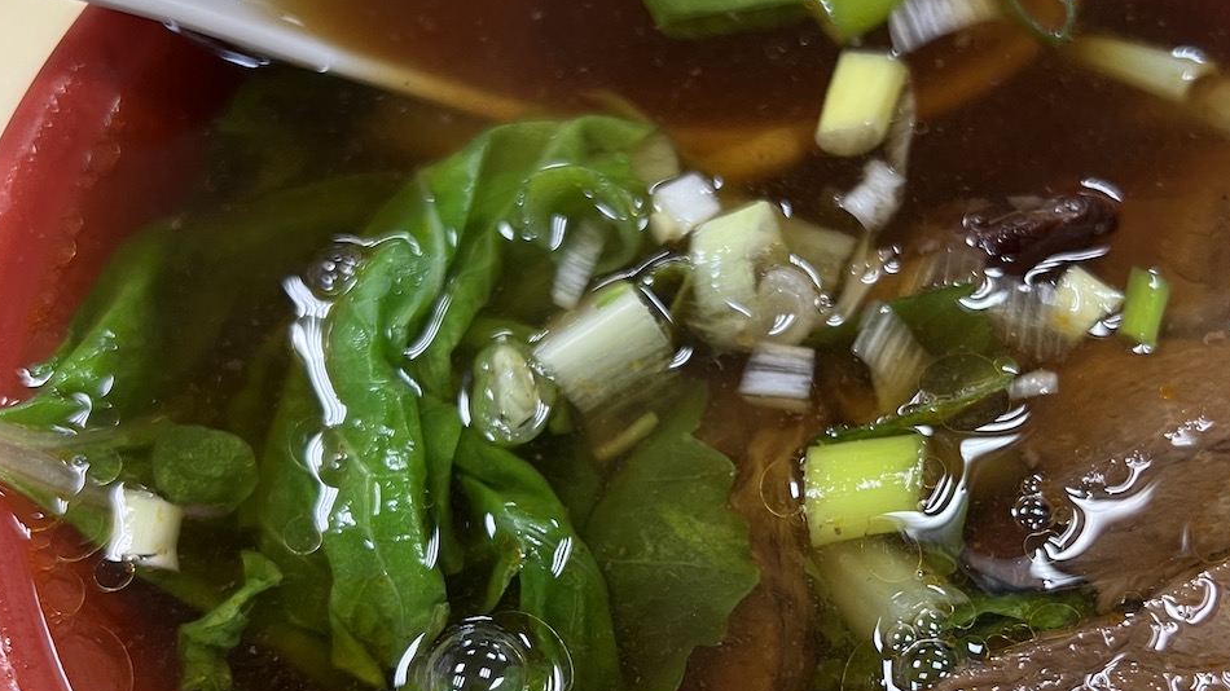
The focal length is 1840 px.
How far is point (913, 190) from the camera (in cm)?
22.1
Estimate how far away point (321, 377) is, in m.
0.205
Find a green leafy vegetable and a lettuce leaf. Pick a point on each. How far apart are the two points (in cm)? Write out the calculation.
Green leafy vegetable: at (405, 356), depth ≈ 19.9 cm
Lettuce leaf: at (670, 553), depth ≈ 19.5 cm
Gap in the image plane ≈ 3.6 cm
Depth gap = 19.9 - 19.5 = 0.4 cm
Distance = √(gap in the image plane² + depth gap²) = √(3.6² + 0.4²) = 3.6 cm
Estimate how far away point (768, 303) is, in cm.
21.3
